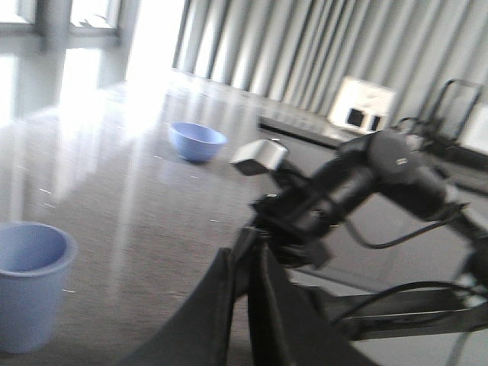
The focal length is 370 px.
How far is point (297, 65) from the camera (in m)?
2.171
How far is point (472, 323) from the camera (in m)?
0.476
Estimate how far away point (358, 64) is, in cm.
216.0
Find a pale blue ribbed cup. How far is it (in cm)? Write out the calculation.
Position in the image: (38, 253)
Opposite edges: (38, 223), (38, 348)
Span in pixels = 348 - 223 = 125 px
Real span ≈ 12.4 cm
Distance = focal length · real span / span in pixels = 370 · 12.4 / 125 = 36.7 cm
